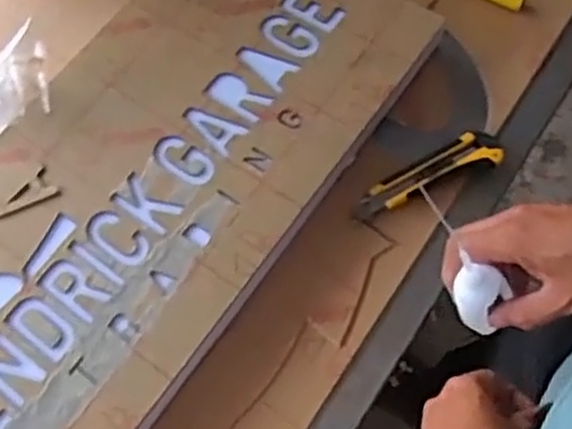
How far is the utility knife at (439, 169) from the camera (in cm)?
76.0
